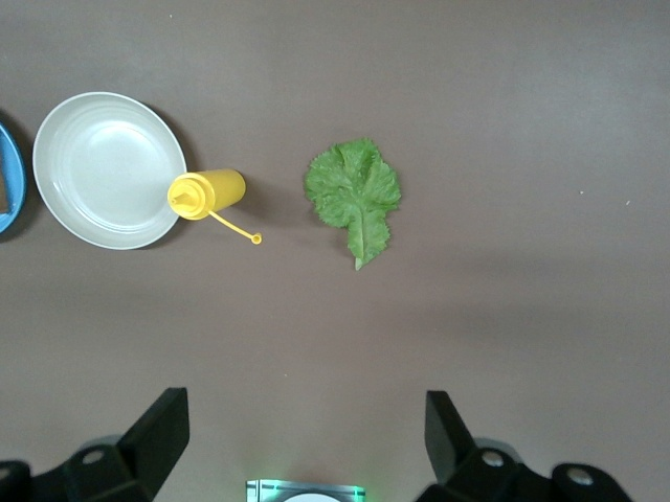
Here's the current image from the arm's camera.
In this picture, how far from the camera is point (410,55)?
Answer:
Close to 0.496 metres.
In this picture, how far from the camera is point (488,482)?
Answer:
Close to 0.095 metres.
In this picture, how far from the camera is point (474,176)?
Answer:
Close to 0.530 metres.
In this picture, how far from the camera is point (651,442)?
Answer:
Close to 0.625 metres.
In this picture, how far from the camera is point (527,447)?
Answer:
Close to 0.632 metres.
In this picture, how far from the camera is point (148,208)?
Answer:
Close to 0.547 metres.
